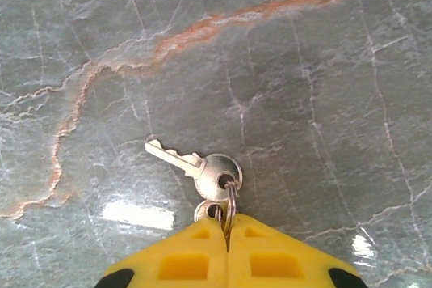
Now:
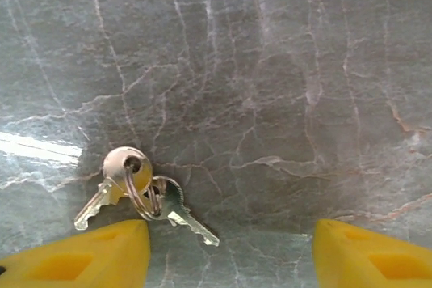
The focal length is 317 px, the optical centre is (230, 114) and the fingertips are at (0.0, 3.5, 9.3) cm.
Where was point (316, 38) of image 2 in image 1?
out of view
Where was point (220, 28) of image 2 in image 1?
out of view
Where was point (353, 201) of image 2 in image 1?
out of view
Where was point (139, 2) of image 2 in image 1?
[424, 122]
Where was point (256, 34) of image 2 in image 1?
out of view
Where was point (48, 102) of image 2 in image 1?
[342, 216]
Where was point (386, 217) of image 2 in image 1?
out of view
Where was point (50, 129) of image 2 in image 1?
[344, 240]
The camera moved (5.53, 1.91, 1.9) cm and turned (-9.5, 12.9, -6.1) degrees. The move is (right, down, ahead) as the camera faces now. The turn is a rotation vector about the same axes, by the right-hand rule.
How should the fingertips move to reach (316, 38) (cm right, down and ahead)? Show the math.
Match in image 1: out of view, so can't triangulate
Depth ≈ 8.3 cm
Right of the camera = (x - centre x) × depth / focal length = (316 - 230) × 8.3 / 317 = 2.3 cm
Down from the camera = (y - centre y) × depth / focal length = (38 - 114) × 8.3 / 317 = -2.0 cm
From the fingertips = (right, down, depth) - fingertips = (2.3, -2.0, 8.3) - (0.0, 3.5, 9.3) = (2.3, -5.5, -1.0) cm
Is that point where the fingertips would close? no
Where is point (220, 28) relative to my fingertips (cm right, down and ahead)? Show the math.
Match in image 1: out of view, so can't triangulate
Depth ≈ 8.0 cm
Right of the camera = (x - centre x) × depth / focal length = (220 - 230) × 8.0 / 317 = -0.3 cm
Down from the camera = (y - centre y) × depth / focal length = (28 - 114) × 8.0 / 317 = -2.2 cm
From the fingertips = (right, down, depth) - fingertips = (-0.3, -2.2, 8.0) - (0.0, 3.5, 9.3) = (-0.3, -5.7, -1.3) cm
Is that point where the fingertips would close? no
